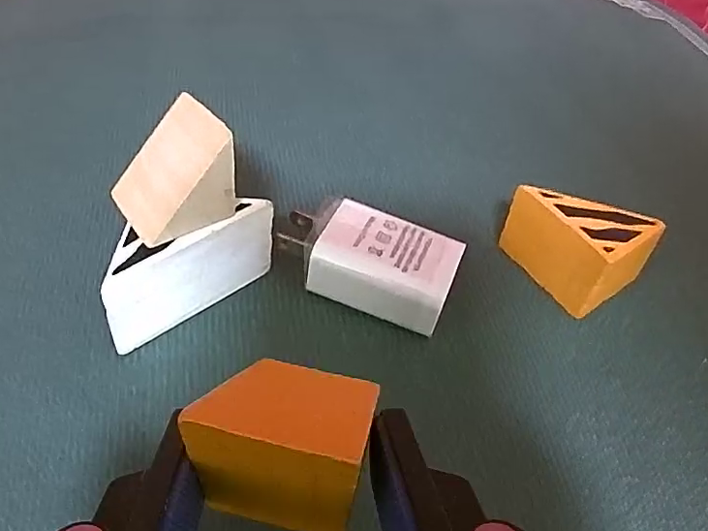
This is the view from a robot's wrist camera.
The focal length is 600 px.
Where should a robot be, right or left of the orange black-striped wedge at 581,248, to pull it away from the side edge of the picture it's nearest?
Left
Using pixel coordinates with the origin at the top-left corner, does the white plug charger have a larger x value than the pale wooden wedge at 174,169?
Yes
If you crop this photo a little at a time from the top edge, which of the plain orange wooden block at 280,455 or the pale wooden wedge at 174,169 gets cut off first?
The pale wooden wedge
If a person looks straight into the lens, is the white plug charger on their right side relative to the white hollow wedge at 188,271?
No
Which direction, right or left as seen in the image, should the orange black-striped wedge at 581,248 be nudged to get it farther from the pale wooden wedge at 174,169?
Right
